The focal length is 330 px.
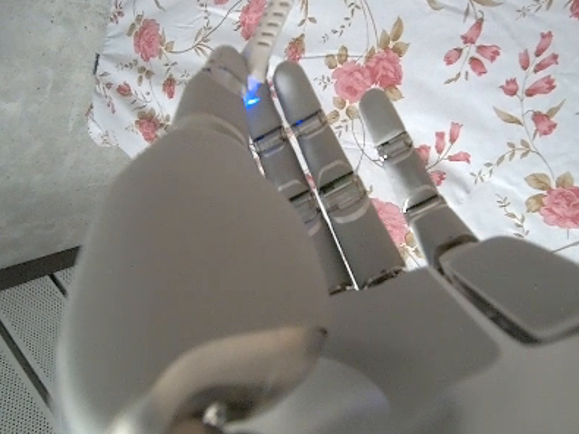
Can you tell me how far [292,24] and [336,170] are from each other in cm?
46.8

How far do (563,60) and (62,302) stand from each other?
1409 mm

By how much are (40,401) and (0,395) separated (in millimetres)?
92

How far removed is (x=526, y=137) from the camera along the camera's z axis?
385 millimetres

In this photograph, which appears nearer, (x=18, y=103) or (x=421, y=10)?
(x=421, y=10)

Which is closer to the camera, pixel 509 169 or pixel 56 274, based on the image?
pixel 509 169

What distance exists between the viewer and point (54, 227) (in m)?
1.183

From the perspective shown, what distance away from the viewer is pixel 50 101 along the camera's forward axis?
896mm

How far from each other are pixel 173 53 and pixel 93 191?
79.2 centimetres

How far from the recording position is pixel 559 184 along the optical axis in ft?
1.235

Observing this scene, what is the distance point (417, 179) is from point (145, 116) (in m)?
0.707

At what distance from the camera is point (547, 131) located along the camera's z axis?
14.78 inches

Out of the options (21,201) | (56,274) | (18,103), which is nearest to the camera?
(18,103)

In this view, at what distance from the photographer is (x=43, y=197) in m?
1.068

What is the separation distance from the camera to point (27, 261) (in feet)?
3.864

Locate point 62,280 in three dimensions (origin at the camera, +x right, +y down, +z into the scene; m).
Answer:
(-0.833, 0.214, 1.195)

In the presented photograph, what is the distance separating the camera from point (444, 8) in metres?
0.410

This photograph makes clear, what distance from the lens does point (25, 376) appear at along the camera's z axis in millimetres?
932

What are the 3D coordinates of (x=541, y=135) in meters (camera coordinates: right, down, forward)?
(0.292, -0.087, 0.378)

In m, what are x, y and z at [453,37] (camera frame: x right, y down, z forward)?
(0.207, -0.209, 0.409)

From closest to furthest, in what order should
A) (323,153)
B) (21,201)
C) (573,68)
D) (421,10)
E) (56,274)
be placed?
(323,153), (573,68), (421,10), (21,201), (56,274)

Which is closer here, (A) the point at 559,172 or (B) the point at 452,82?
(A) the point at 559,172

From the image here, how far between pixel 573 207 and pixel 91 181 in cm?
132.7
